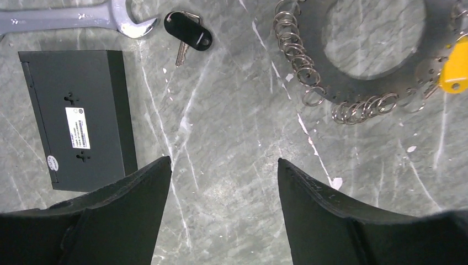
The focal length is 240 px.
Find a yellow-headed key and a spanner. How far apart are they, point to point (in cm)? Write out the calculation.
Yellow-headed key: at (453, 74), depth ≈ 20.7 cm
Spanner: at (107, 15), depth ≈ 23.4 cm
Gap across the image ≈ 32.5 cm
Depth gap = 23.4 − 20.7 = 2.7 cm
Distance = √(gap across the image² + depth gap²) = √(32.5² + 2.7²) = 32.6 cm
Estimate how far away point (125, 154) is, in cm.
26.4
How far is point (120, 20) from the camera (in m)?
0.23
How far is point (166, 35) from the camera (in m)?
0.24
